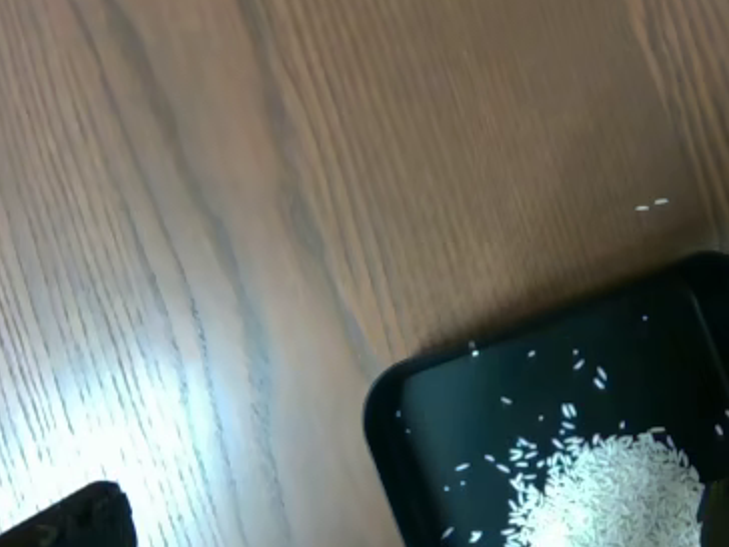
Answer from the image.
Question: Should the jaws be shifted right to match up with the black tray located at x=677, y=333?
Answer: Yep.

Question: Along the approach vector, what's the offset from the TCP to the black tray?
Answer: 208 mm.

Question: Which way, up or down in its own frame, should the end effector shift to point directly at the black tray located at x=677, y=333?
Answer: Down.

